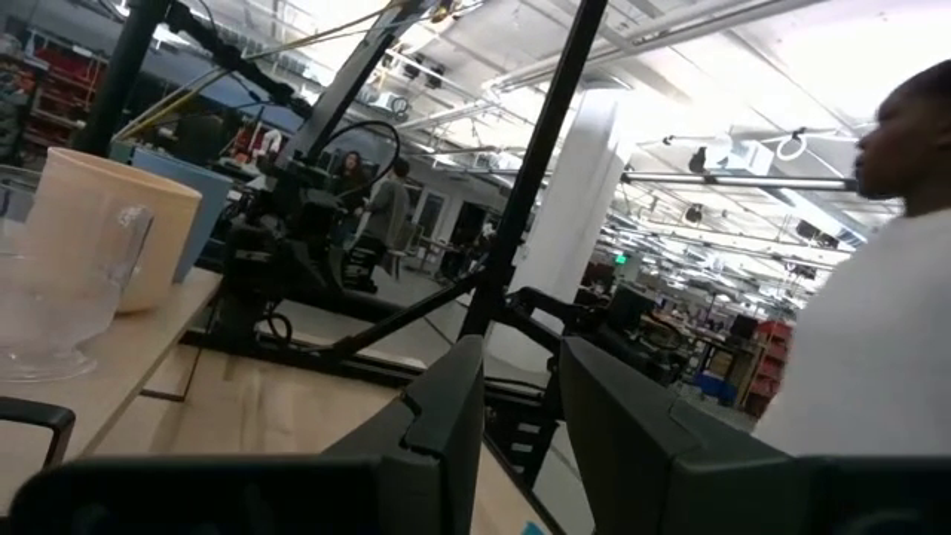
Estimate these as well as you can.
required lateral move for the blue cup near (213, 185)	left
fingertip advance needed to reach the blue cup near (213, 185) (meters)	0.325
